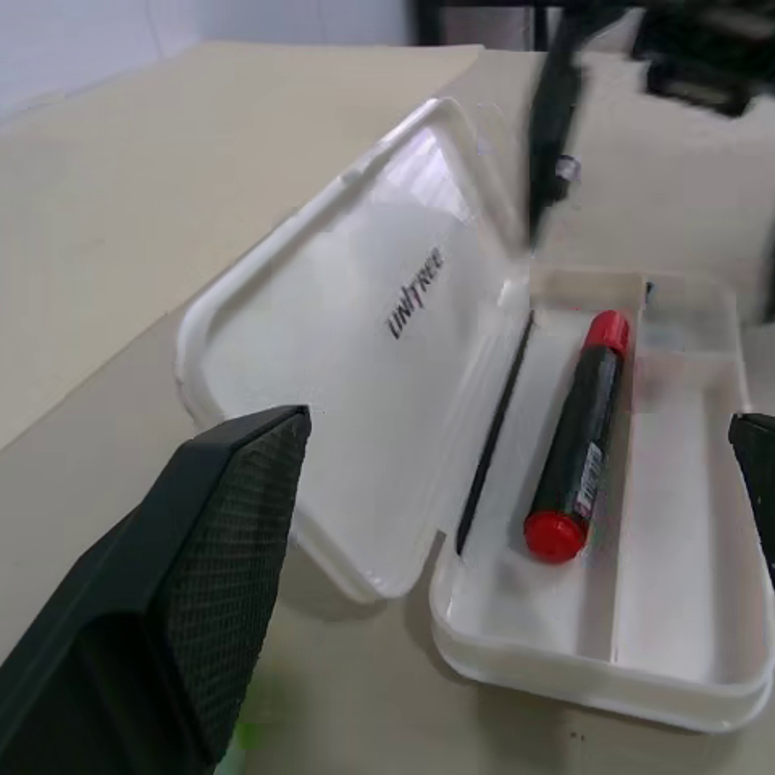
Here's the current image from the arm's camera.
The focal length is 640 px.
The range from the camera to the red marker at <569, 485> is 18.3 cm.
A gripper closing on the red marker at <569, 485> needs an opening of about 1.6 cm.
